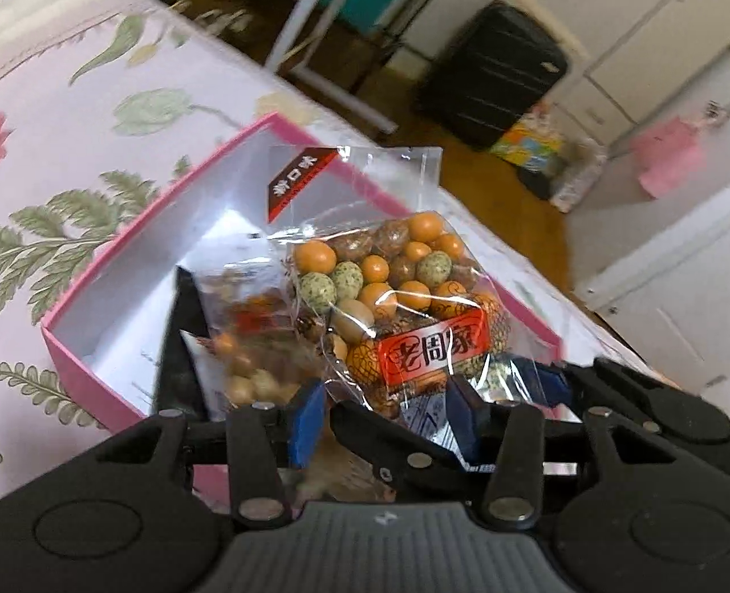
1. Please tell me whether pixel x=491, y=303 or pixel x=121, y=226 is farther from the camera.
Pixel x=121, y=226.
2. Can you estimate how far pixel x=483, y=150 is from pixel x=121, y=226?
Approximately 154.3cm.
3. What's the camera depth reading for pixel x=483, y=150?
Approximately 158.3cm.
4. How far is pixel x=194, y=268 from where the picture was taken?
Approximately 29.6cm.
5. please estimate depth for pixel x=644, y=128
Approximately 141.2cm.
